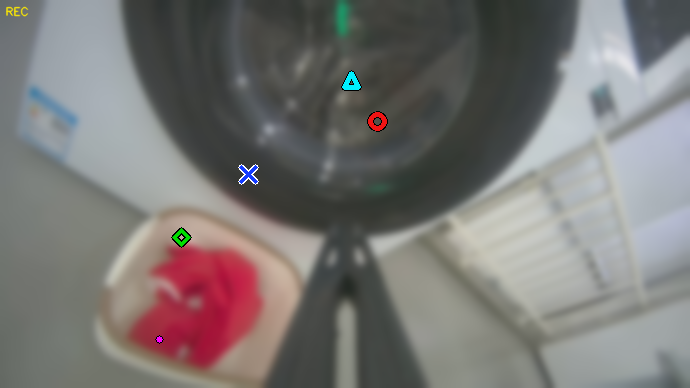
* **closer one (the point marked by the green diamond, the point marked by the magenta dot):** point marked by the magenta dot
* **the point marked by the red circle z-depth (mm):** 397
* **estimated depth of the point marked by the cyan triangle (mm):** 370
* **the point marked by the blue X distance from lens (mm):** 403
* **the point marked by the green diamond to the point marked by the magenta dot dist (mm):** 159
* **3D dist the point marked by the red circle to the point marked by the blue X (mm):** 213
